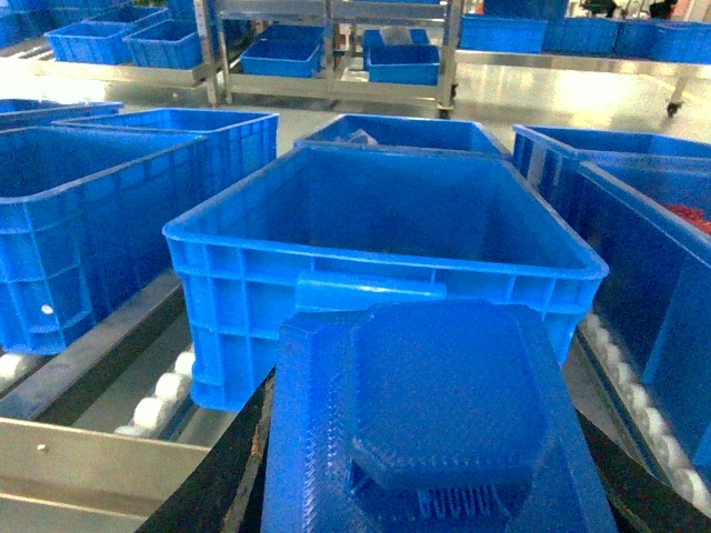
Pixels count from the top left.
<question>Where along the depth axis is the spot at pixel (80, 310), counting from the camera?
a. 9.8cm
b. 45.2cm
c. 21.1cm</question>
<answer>b</answer>
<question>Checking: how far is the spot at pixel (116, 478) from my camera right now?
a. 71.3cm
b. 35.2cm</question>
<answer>b</answer>
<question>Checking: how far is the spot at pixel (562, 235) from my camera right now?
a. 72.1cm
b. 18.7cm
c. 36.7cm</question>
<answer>c</answer>
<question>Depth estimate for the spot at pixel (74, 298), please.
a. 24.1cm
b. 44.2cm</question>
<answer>b</answer>
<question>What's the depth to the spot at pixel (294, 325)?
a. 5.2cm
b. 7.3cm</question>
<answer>b</answer>
